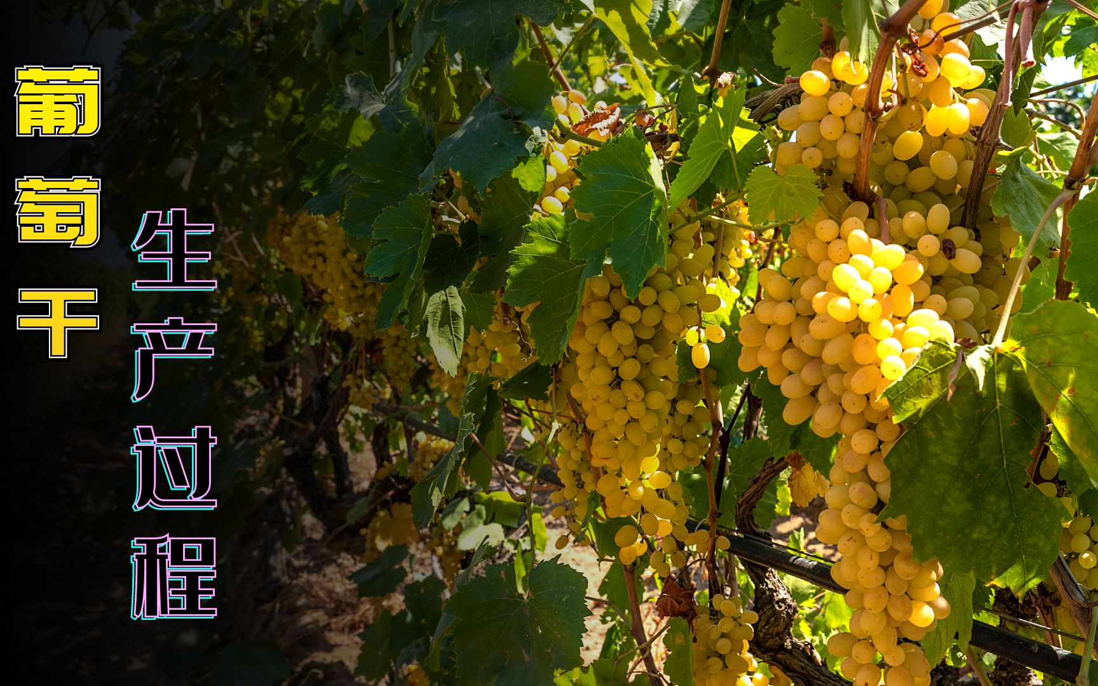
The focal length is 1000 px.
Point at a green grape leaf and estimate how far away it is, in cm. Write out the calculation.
Position in the image: (977, 476)
Opposite edges: (966, 359), (990, 578)
Size in the image = √((990 − 966)² + (578 − 359)²) = 220 px
True size ≈ 12.7 cm
Depth = focal length × true size ÷ size in the image = 1000 × 12.7 ÷ 220 = 57.7 cm
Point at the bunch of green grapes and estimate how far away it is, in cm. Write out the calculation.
Position in the image: (642, 402)
Opposite edges: (625, 563), (678, 211)
Size in the image = √((678 − 625)² + (563 − 211)²) = 356 px
True size ≈ 28.6 cm
Depth = focal length × true size ÷ size in the image = 1000 × 28.6 ÷ 356 = 80.3 cm
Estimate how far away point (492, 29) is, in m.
0.831
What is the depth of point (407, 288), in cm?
84.7
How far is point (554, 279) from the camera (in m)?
0.771
